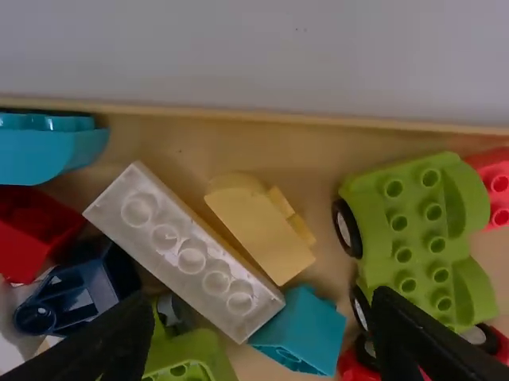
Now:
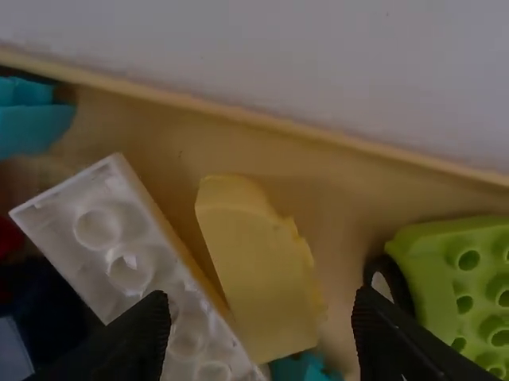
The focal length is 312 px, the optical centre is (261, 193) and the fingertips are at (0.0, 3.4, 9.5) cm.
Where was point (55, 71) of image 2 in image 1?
[91, 107]
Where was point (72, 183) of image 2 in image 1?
[114, 187]
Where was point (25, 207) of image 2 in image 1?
[91, 208]
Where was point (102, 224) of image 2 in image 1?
[139, 209]
